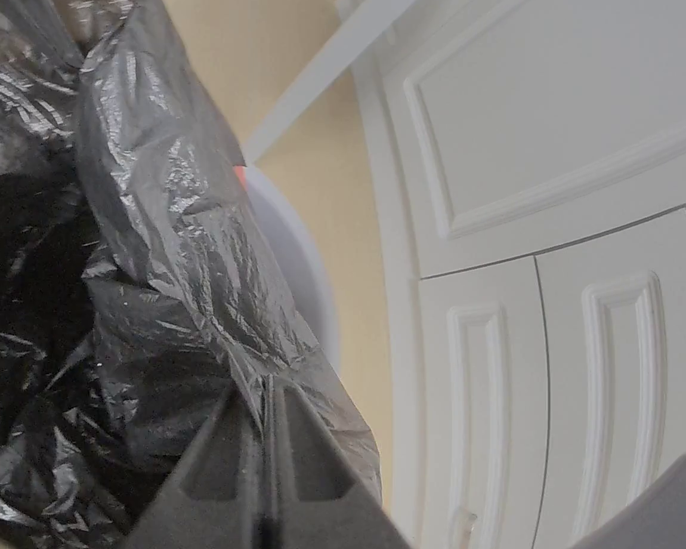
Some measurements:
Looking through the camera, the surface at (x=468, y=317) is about 441 mm away.
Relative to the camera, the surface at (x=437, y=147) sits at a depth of 476 mm.
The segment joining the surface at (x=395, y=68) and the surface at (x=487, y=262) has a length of 400 mm.
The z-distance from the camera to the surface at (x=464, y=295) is 446 mm.
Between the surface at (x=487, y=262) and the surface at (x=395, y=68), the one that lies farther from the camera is the surface at (x=395, y=68).
